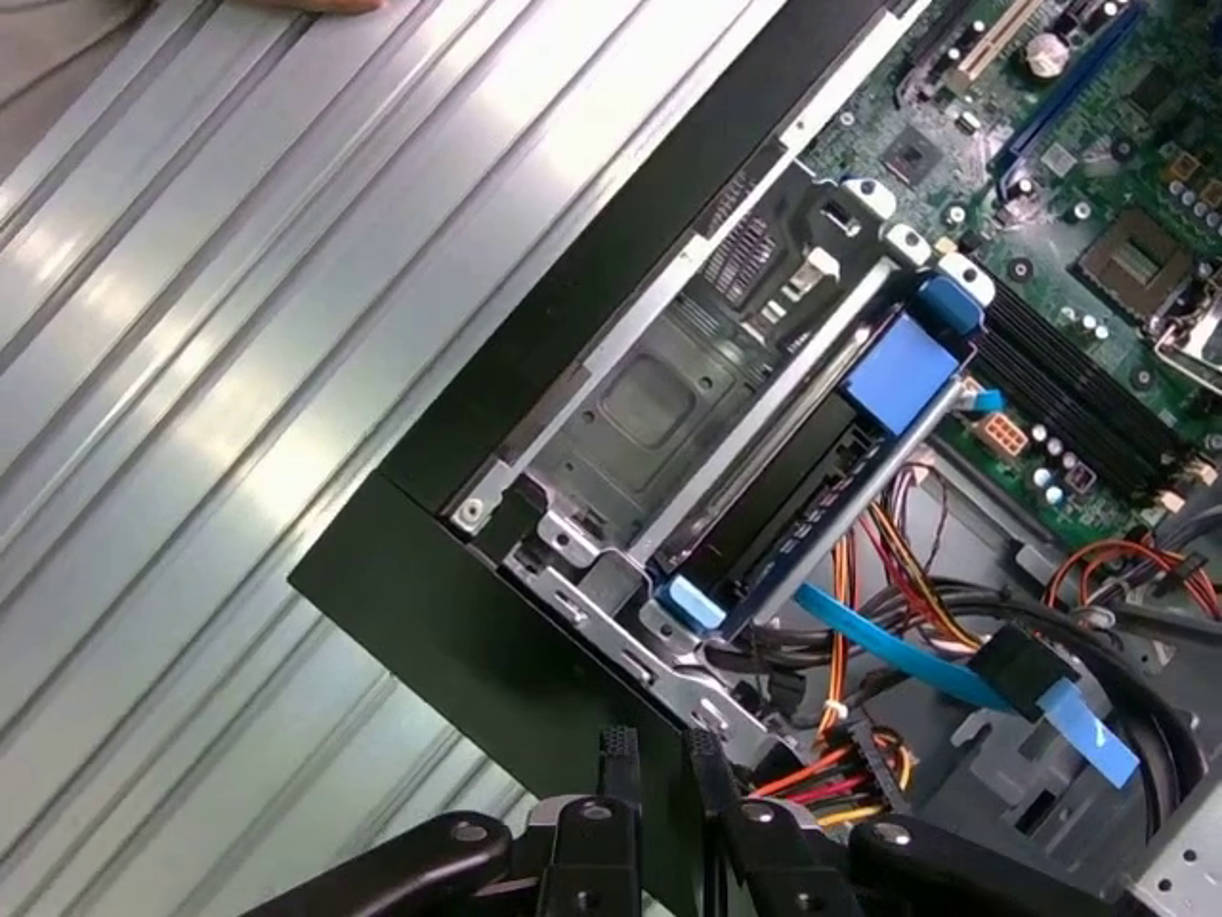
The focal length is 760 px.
> For my lab report, what is the width of the processor chip at (1135,262) (inches)? Number only.
1.6
> Range to the motherboard (inches)? Number only.
13.6
> How far from the camera would you say the processor chip at (1135,262) is (inches)? Number only.
13.6
